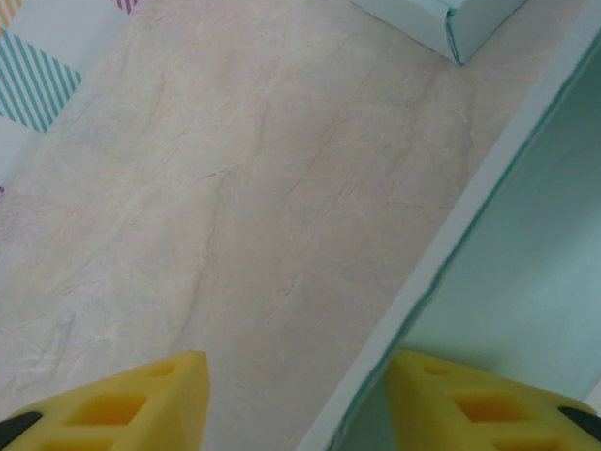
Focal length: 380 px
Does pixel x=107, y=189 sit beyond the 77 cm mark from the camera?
Nope
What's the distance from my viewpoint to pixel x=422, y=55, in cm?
About 23.2 cm from the camera.
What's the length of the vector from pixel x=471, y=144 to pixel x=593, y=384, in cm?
Just about 12.3 cm.
